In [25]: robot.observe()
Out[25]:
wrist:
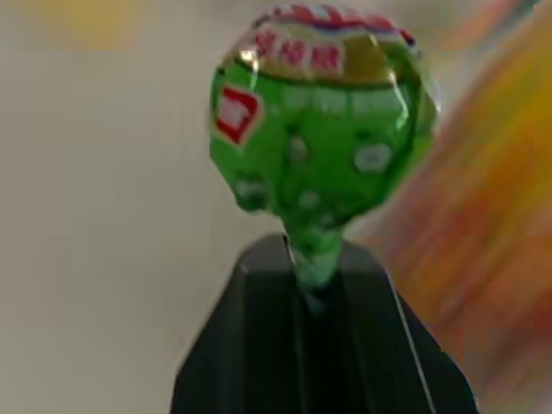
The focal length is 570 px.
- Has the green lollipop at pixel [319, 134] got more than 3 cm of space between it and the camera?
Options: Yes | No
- Yes
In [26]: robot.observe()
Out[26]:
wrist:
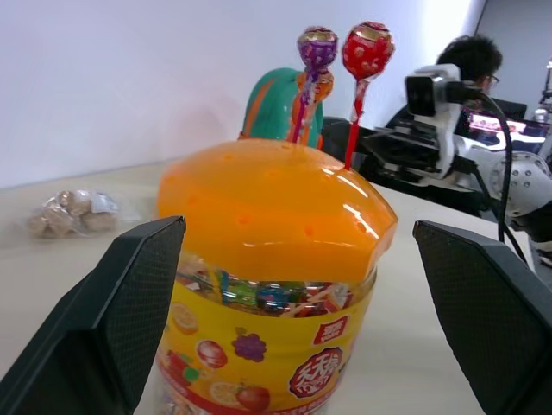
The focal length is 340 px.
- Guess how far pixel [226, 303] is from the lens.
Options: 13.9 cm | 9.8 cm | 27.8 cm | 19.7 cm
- 13.9 cm
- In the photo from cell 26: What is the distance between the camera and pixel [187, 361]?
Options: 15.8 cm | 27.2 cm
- 15.8 cm
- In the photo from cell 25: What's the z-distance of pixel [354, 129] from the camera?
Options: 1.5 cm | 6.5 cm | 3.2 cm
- 6.5 cm
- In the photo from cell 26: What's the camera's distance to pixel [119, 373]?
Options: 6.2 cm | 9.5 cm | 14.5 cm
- 6.2 cm
